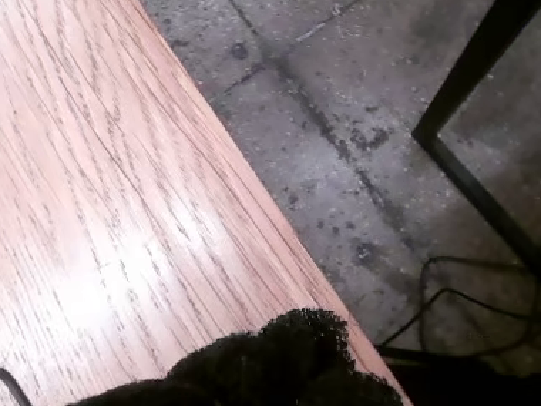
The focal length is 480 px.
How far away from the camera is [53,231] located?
9.9 cm

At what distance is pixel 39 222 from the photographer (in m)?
0.10

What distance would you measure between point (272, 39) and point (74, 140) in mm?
315

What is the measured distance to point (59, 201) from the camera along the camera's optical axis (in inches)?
3.93

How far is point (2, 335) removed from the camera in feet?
0.31

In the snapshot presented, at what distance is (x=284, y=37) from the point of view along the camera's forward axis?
1.278ft

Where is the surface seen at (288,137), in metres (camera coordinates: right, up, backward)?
(0.014, 0.051, -0.378)

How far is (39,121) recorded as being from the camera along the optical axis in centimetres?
10.2

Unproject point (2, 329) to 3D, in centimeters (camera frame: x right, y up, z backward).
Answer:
(-5.4, -2.6, -9.6)

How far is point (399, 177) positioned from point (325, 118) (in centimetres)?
7.1

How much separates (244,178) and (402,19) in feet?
1.13

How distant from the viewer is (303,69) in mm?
386

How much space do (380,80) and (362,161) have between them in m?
0.07

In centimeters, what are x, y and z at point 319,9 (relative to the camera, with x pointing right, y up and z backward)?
(4.0, 15.9, -39.3)

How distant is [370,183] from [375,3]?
0.15 m

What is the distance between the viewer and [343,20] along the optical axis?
39.2 centimetres

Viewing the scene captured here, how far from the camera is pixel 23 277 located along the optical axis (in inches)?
3.83
